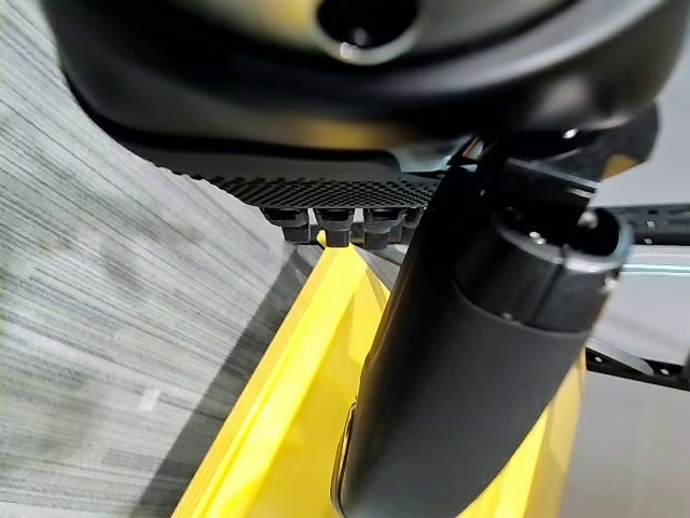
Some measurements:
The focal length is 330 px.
which of the spot at (501, 381) and the spot at (67, 107) does the camera see from farther away
the spot at (67, 107)
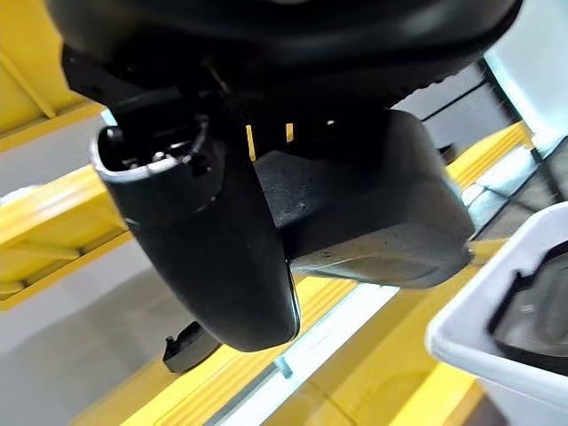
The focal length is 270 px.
which of the spot at (273, 211) and the spot at (329, 86) does the camera see from farther away
the spot at (273, 211)
